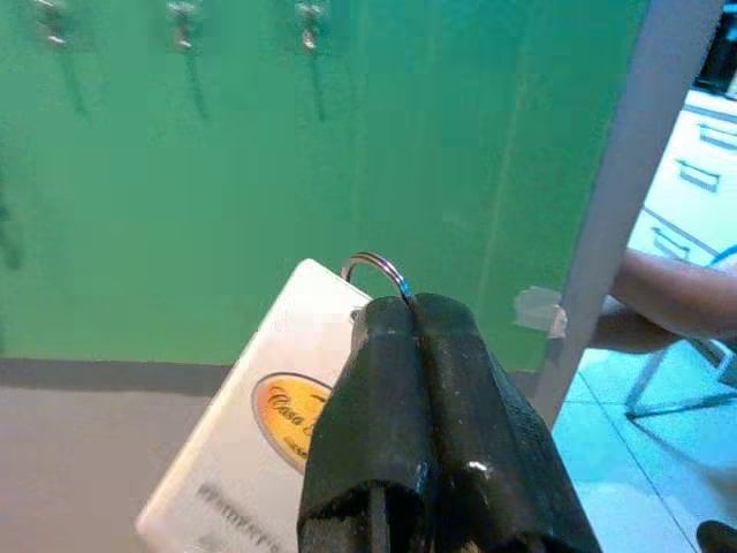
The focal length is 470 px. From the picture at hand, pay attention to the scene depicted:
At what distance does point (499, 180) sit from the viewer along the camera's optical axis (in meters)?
0.389

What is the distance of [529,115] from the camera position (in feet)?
1.200

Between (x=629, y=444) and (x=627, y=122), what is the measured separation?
0.968m

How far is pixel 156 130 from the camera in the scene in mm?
363

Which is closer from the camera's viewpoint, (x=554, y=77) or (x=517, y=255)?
(x=554, y=77)

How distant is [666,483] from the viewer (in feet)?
3.362

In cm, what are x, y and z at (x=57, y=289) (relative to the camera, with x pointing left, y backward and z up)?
(29.0, -43.1, -1.2)

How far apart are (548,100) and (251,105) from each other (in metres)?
0.227

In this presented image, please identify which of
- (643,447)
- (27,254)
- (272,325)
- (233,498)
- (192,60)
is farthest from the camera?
(643,447)

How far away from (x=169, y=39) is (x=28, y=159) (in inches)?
6.07

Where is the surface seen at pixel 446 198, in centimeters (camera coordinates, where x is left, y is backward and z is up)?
(-6.1, -39.4, 6.5)

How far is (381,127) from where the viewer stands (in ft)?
1.200

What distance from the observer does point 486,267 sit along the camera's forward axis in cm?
42.8

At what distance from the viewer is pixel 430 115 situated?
362mm

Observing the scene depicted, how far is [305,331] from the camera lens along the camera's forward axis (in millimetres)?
117

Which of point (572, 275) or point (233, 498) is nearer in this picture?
point (233, 498)

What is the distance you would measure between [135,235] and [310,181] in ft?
0.529
